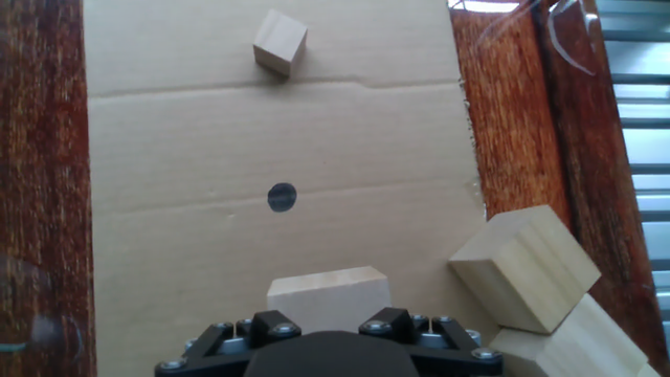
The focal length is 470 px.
estimated width of the tiny wooden cube at column 525, row 266	3.1 inches.
camera range to the tiny wooden cube at column 525, row 266	11.9 inches.
